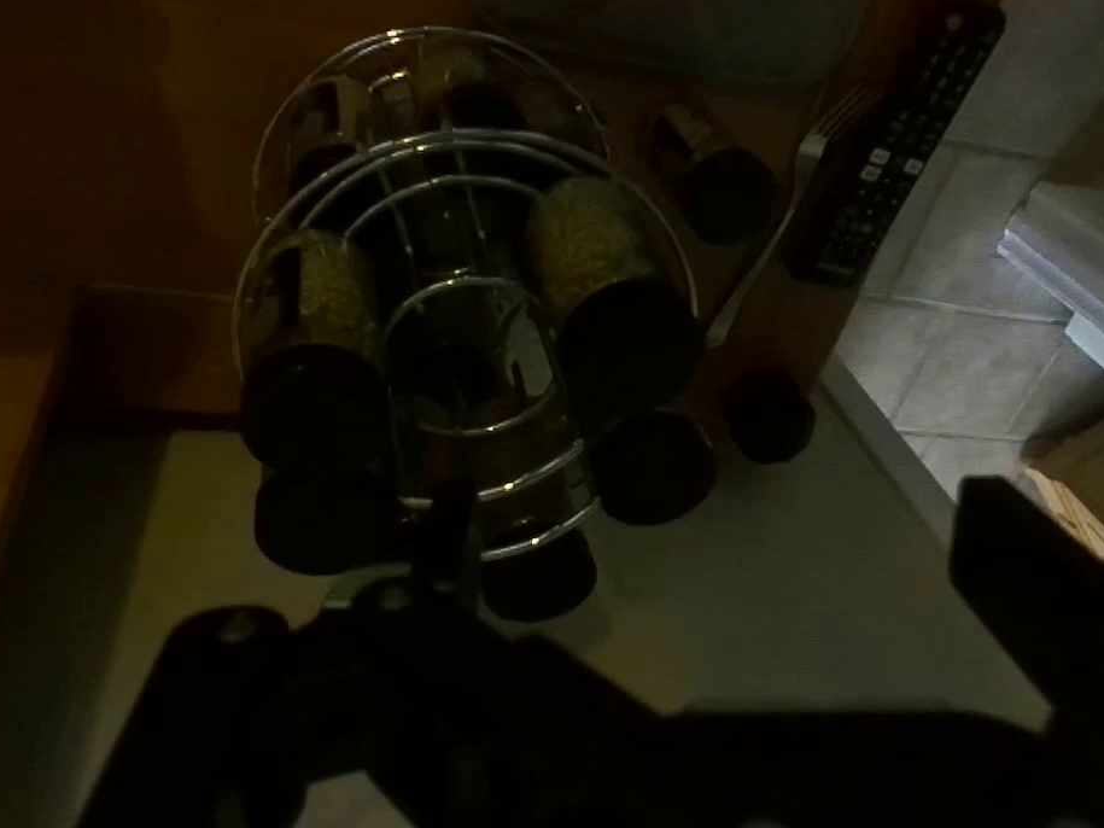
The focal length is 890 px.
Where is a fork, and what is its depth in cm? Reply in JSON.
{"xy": [835, 120], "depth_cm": 48.7}
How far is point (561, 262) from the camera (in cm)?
28.6
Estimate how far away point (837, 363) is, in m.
0.762
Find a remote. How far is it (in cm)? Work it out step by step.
Position in the image: (872, 171)
Opposite edges: (862, 123), (927, 160)
Span in the image = √((927 − 862)² + (160 − 123)²) = 75 px
Real span ≈ 4.3 cm
Distance from the camera = focal length × real span / span in the image = 890 × 4.3 / 75 = 51.0 cm
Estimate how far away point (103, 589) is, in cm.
45.2
